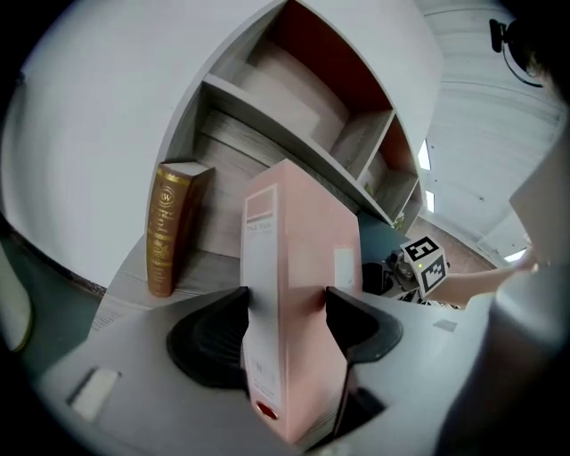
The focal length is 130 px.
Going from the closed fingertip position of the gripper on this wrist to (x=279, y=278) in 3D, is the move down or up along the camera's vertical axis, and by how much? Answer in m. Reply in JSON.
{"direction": "up", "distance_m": 0.023}

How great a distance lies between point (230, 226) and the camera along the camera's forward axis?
337 millimetres

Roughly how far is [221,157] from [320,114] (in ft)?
0.860

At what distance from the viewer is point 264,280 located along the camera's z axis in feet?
0.266

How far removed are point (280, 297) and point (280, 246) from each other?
30mm

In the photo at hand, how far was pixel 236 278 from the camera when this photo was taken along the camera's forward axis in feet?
1.074

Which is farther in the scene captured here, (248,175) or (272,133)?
(248,175)

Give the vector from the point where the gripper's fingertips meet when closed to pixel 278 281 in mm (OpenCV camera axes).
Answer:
(-13, -21, -35)

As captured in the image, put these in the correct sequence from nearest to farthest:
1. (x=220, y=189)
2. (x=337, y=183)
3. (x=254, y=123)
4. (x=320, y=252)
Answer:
1. (x=320, y=252)
2. (x=254, y=123)
3. (x=220, y=189)
4. (x=337, y=183)

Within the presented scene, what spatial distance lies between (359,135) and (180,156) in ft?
1.217

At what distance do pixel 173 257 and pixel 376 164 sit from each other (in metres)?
0.634

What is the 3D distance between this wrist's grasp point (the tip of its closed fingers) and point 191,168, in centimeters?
19.8

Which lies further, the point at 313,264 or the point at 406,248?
the point at 406,248

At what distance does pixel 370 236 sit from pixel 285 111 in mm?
450

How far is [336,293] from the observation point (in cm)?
7.6

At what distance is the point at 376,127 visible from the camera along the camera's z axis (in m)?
0.227

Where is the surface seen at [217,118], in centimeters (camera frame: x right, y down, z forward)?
(-13.0, -20.5, 19.7)

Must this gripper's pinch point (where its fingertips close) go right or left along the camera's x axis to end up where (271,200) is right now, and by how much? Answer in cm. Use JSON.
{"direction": "left", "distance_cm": 1.8}

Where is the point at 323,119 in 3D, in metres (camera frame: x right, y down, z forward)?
(0.096, -0.273, 0.286)

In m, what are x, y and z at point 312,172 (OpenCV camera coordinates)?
(0.066, -0.138, 0.328)

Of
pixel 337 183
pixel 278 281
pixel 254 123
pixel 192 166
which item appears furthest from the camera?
pixel 337 183

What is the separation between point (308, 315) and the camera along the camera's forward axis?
0.267 ft

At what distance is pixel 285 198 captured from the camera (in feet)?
0.277

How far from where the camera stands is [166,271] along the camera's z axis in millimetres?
158

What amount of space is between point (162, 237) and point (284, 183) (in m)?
0.170

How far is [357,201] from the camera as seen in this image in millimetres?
404

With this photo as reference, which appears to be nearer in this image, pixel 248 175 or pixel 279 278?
pixel 279 278
